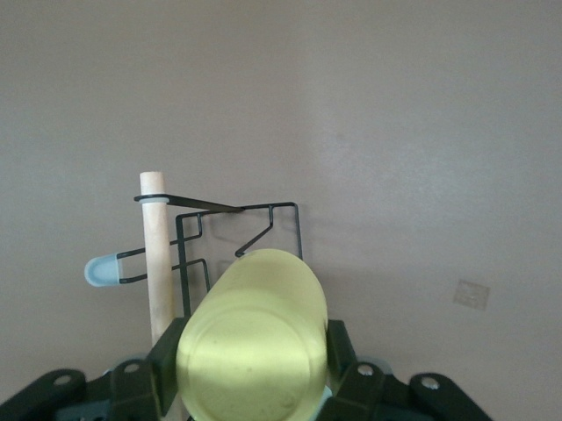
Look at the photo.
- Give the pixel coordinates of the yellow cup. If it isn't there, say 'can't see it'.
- <251, 343>
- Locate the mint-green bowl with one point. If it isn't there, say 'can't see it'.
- can't see it
